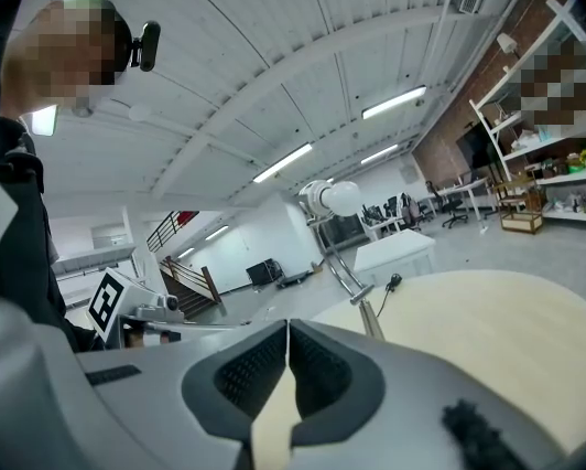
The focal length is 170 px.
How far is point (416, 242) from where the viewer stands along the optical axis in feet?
3.637

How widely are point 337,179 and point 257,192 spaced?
267.3 centimetres

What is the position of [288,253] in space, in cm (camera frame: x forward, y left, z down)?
(510.4, 15.2, 56.6)

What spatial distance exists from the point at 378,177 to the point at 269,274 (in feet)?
15.454

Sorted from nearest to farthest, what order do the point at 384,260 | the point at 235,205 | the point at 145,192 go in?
the point at 384,260 → the point at 145,192 → the point at 235,205

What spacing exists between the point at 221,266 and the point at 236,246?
1.016 m

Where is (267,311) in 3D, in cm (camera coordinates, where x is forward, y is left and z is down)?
(334.8, 55.7, 165.3)

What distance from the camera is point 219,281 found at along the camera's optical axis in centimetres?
579.3

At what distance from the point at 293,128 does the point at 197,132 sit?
1627 mm

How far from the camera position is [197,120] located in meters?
1.651

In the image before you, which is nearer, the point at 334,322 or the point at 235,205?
the point at 334,322

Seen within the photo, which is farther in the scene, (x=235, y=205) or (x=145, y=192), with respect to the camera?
(x=235, y=205)

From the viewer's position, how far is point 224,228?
5319 millimetres

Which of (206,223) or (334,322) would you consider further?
(206,223)

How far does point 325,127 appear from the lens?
296.6cm

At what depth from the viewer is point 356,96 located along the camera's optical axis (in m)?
2.274

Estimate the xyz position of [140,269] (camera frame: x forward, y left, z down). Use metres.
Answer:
(1.858, 2.207, 0.489)

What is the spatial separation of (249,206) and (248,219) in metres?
0.457

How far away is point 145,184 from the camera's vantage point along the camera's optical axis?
2151mm

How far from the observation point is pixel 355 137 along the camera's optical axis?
378.0 cm

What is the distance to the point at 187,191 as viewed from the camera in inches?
119.07

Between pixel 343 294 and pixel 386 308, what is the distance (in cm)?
237.3

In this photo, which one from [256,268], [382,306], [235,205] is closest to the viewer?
[382,306]
